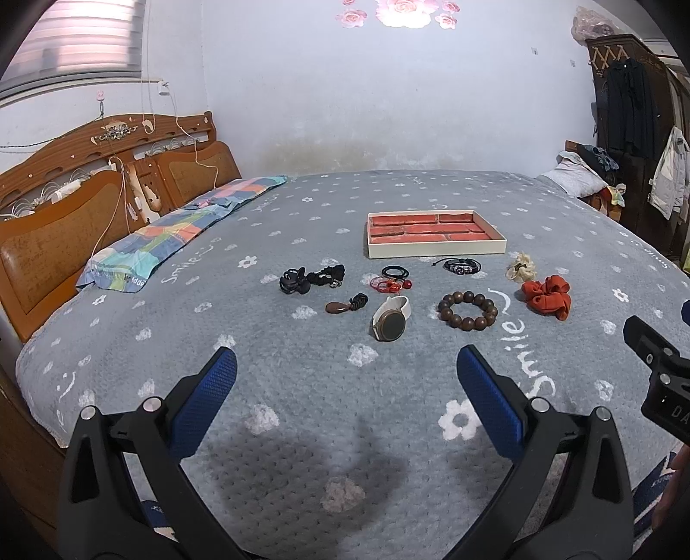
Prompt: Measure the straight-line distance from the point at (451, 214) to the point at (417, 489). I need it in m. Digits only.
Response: 0.732

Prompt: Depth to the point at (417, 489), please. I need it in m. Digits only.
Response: 0.173

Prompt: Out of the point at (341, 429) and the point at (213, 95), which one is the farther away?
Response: point at (213, 95)

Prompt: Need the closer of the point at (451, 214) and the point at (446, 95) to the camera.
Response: point at (451, 214)

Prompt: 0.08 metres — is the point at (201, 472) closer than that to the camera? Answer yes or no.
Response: no

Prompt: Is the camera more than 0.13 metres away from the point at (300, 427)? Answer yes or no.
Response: yes

